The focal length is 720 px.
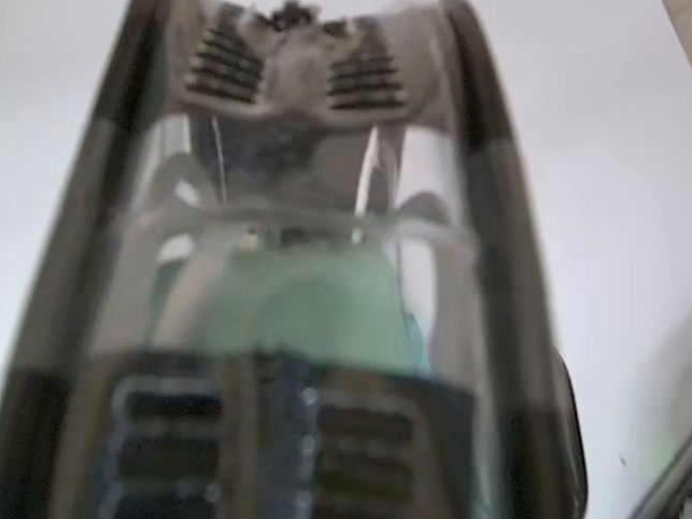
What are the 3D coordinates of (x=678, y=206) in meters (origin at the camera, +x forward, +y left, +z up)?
(0.583, -0.255, 0.044)

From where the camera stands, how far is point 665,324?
54.7 centimetres

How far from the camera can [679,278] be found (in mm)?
568

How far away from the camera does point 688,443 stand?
541 mm

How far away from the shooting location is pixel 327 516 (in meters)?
0.066

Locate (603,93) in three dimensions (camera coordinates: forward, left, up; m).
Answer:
(0.551, -0.193, 0.121)

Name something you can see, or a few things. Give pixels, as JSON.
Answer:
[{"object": "clear oval pouch", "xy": [298, 216]}, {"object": "teal plug adapter", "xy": [298, 299]}]

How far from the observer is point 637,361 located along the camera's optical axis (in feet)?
1.713

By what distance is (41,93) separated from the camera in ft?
0.995

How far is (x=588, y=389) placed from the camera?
0.489m

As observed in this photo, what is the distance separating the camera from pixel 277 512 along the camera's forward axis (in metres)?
0.065
